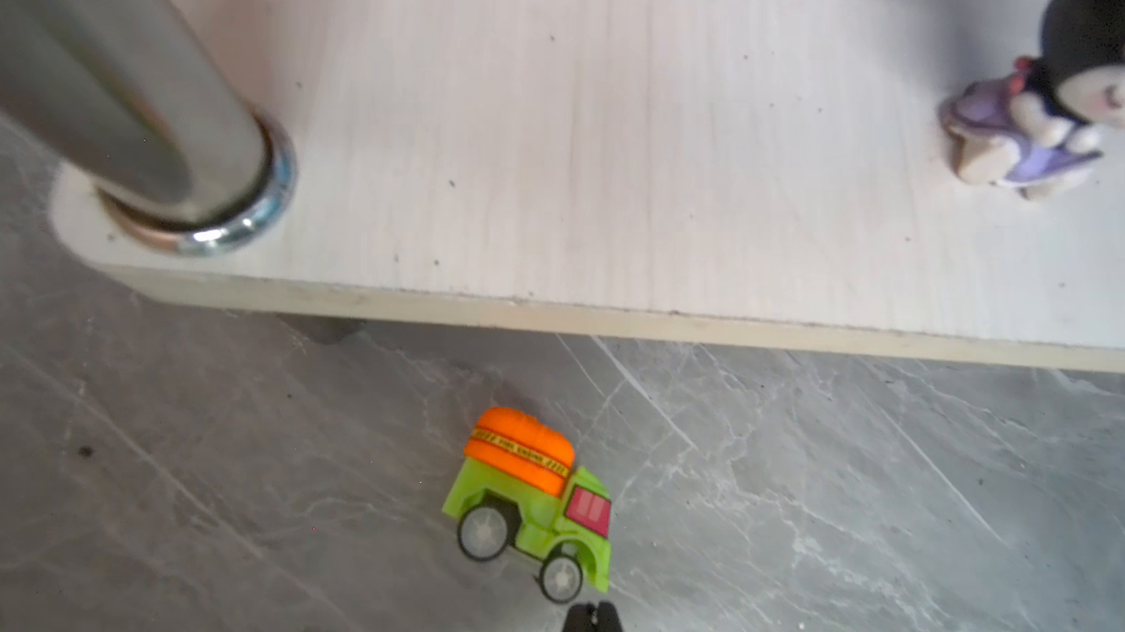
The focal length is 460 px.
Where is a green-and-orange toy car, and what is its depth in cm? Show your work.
Position in the image: (534, 506)
Edge pixels: (462, 467), (609, 544)
Apparent size = sqrt((609 - 462)^2 + (544 - 467)^2) = 166 px
Real size: about 4.3 cm
Distance = focal length * real size / apparent size = 460 * 4.3 / 166 = 11.9 cm
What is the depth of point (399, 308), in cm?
9.1
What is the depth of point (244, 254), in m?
0.081
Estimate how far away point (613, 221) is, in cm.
9.6
